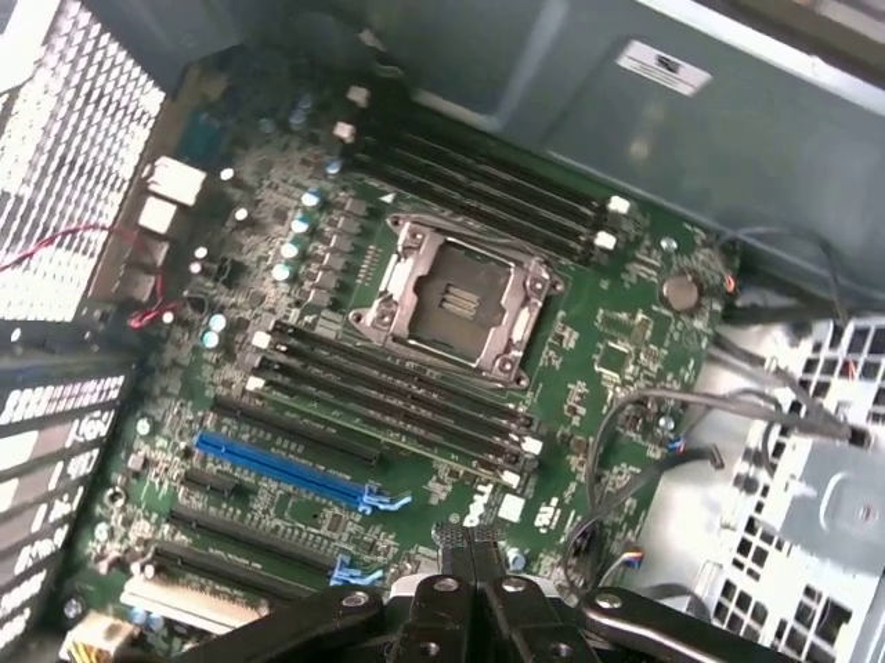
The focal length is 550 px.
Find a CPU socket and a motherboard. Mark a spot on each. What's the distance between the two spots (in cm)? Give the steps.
CPU socket: at (459, 300), depth ≈ 29.5 cm
Motherboard: at (410, 325), depth ≈ 29.2 cm
Difference in the image plane ≈ 3.0 cm
Depth difference = 29.5 - 29.2 = 0.3 cm
Distance = √(difference in the image plane² + depth difference²) = √(3.0² + 0.3²) = 3.0 cm
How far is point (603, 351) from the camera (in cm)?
30.5
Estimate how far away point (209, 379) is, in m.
0.286
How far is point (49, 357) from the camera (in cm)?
21.3
